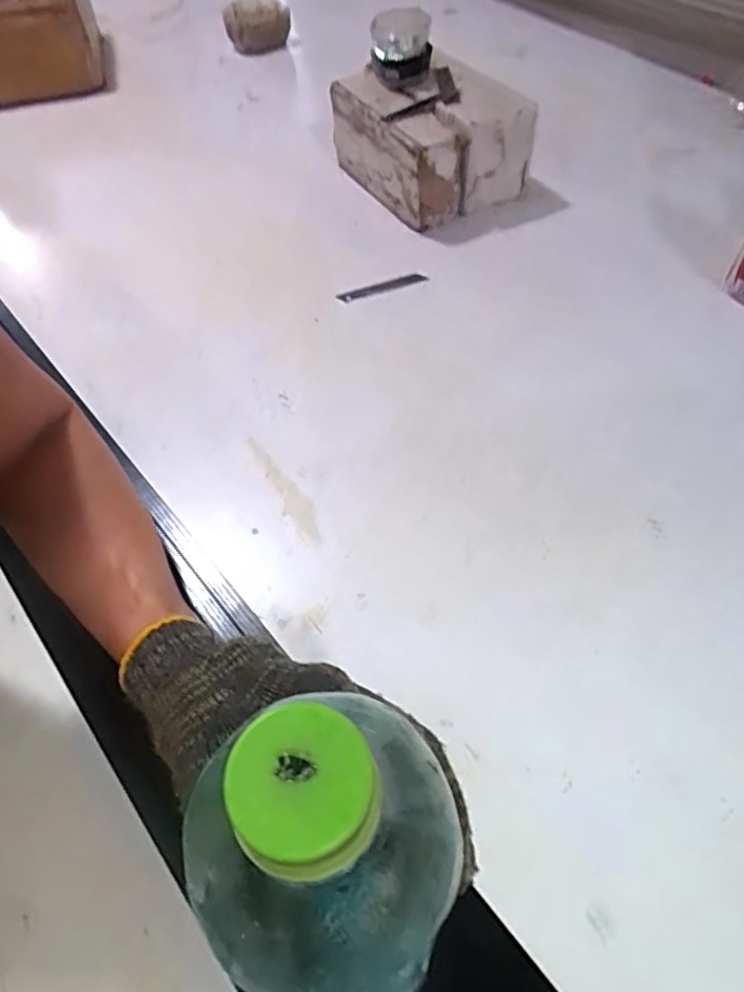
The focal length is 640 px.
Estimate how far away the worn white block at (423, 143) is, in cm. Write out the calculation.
Edges: (332, 135), (535, 135)
Real size ≈ 24.8 cm
Size in the image = 535 - 332 = 203 px
Distance = focal length * real size / size in the image = 640 * 24.8 / 203 = 78.2 cm
